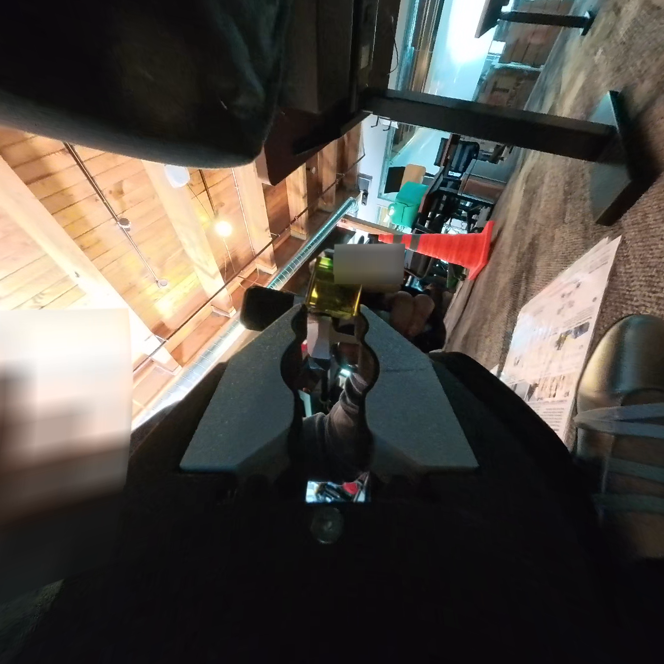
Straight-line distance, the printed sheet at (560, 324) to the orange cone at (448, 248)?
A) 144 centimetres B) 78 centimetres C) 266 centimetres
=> A)
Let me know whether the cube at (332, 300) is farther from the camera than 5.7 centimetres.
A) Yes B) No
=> A)
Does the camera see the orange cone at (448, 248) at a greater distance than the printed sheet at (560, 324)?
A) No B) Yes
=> B)
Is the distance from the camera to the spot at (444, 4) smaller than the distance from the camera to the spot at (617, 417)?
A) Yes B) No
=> B)
